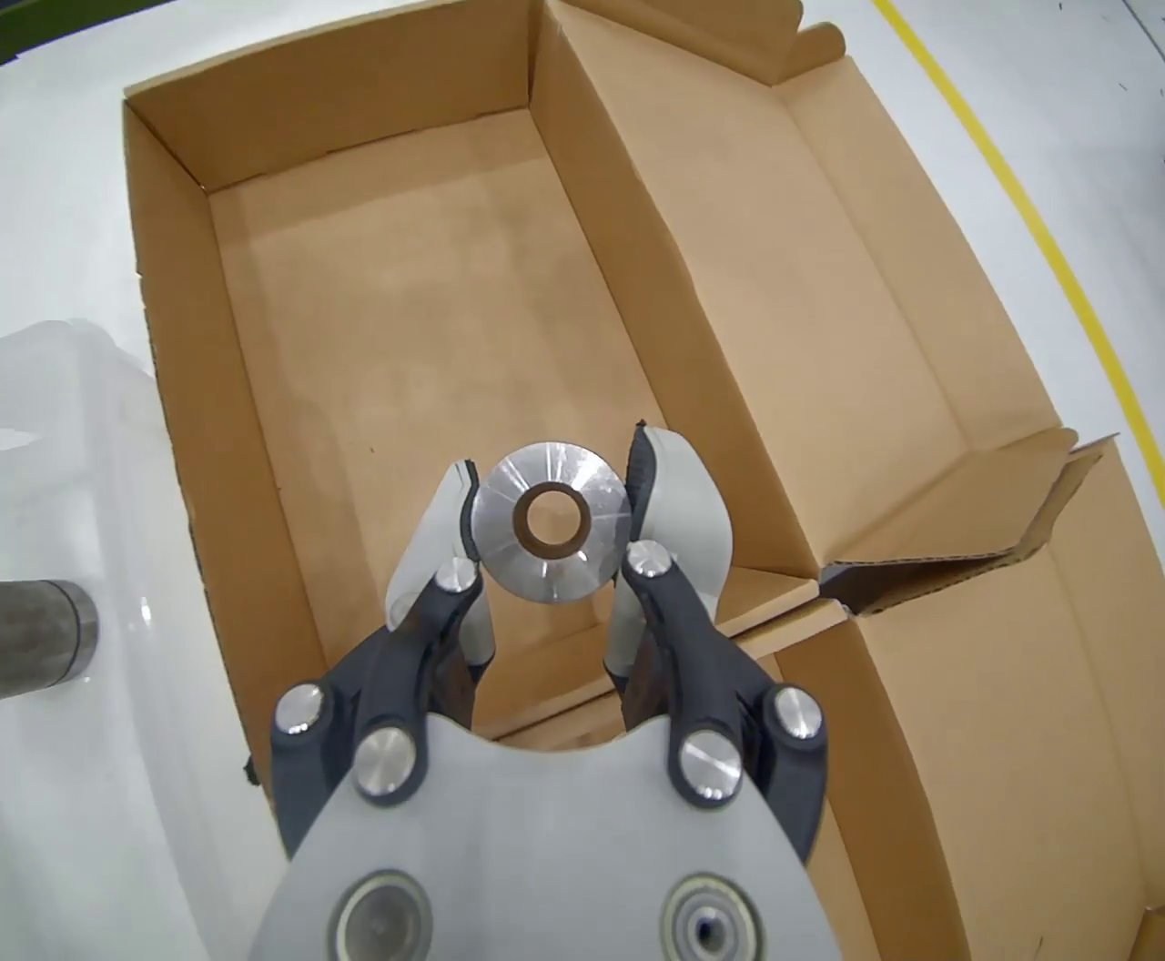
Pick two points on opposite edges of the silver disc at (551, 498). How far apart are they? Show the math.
True size ~ 4.1 cm
Edge pixels: (551, 441), (551, 602)
Size in pixels = 602 - 441 = 161 px
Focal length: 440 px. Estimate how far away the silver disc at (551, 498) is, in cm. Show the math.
Depth = focal length * true size / size in pixels = 440 * 4.1 / 161 = 11.2 cm
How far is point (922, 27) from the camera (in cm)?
129.1
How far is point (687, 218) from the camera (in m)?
0.192
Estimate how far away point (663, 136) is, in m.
0.207
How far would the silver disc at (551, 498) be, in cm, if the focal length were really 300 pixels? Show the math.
Depth = focal length * true size / size in pixels = 300 * 4.1 / 161 = 7.6 cm
